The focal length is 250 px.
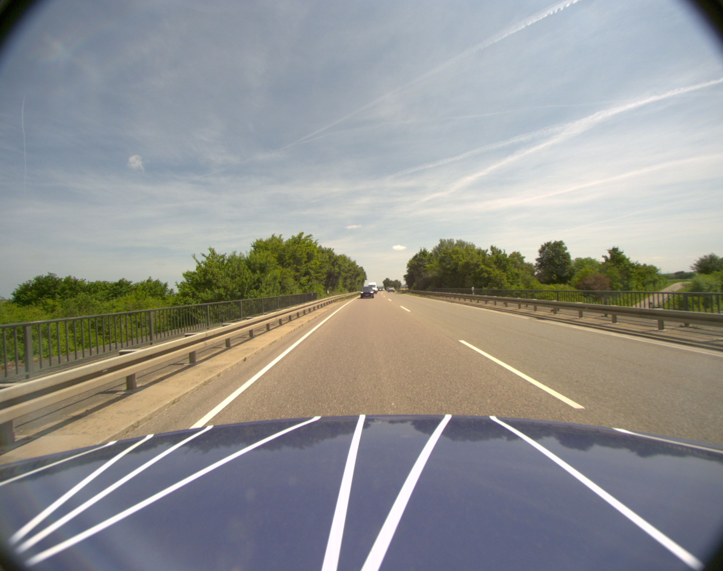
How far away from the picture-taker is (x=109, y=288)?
1256 inches

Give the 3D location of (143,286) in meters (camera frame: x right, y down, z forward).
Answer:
(-29.06, -0.29, 33.66)

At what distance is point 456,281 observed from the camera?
34103mm

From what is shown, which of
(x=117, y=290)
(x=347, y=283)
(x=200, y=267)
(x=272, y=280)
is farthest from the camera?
(x=347, y=283)

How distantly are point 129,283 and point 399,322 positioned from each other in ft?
127

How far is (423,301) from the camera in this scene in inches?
970

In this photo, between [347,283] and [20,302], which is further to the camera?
[347,283]

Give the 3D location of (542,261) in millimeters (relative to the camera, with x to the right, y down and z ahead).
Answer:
(43433, -6539, 61519)

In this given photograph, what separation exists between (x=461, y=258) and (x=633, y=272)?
48975 millimetres

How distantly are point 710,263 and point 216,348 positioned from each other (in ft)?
404

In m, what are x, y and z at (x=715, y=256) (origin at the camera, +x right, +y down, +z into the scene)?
(100.95, -8.99, 72.77)

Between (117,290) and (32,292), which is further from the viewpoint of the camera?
(117,290)

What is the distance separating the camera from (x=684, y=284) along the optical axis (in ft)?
178

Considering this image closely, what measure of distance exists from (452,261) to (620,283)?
133ft

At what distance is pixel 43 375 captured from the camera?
16.6 feet

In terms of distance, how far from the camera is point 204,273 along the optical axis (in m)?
18.6

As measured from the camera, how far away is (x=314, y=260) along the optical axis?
31.4m

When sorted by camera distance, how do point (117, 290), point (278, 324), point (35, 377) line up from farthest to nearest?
point (117, 290) > point (278, 324) > point (35, 377)

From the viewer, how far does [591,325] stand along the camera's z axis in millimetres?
9105

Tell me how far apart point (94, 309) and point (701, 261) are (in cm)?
13622

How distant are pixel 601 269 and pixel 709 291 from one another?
85.7ft

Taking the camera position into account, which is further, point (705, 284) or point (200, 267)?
point (705, 284)

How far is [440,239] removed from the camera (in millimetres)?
50300
